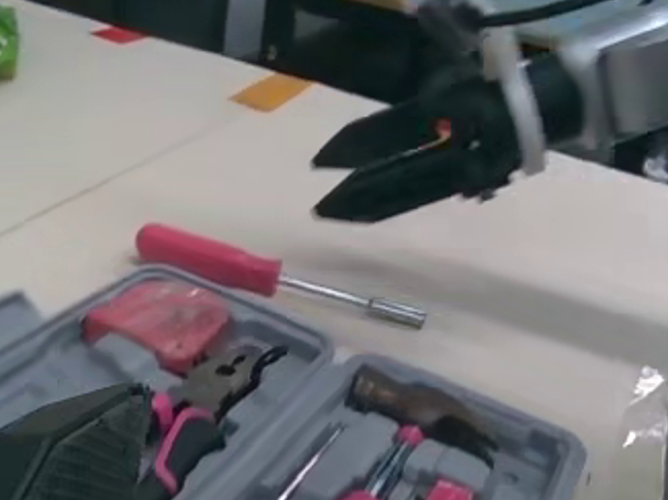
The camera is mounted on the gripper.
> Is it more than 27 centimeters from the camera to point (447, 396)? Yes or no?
yes
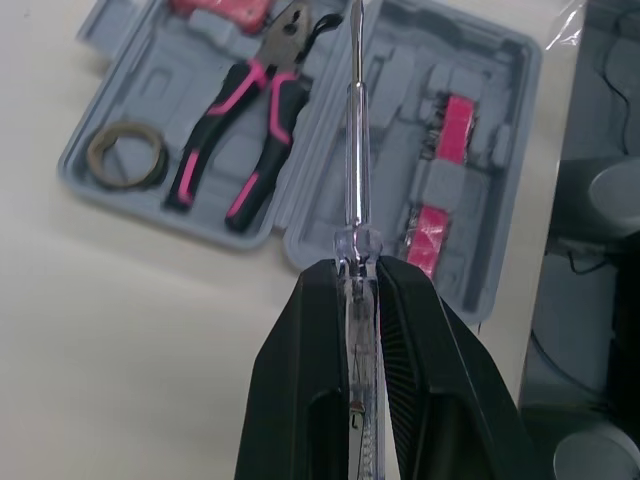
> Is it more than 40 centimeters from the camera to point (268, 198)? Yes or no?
no
